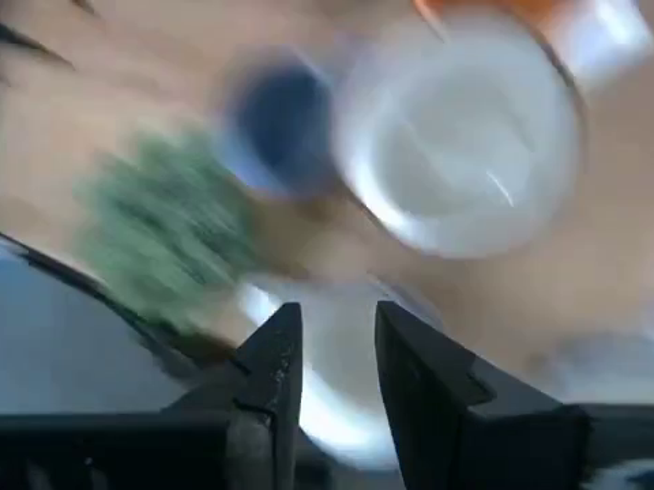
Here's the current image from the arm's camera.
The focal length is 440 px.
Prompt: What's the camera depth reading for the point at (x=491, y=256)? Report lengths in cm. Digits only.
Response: 28.7

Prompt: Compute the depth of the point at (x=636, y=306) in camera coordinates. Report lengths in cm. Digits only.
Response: 26.1

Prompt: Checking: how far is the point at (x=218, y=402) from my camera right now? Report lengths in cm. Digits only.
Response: 5.9

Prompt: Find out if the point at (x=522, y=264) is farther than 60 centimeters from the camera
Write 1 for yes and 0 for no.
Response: 0

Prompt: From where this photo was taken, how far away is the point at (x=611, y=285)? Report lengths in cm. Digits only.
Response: 26.5

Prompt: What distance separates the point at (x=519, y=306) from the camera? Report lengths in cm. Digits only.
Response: 28.2

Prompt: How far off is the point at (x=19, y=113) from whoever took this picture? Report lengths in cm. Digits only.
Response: 50.0

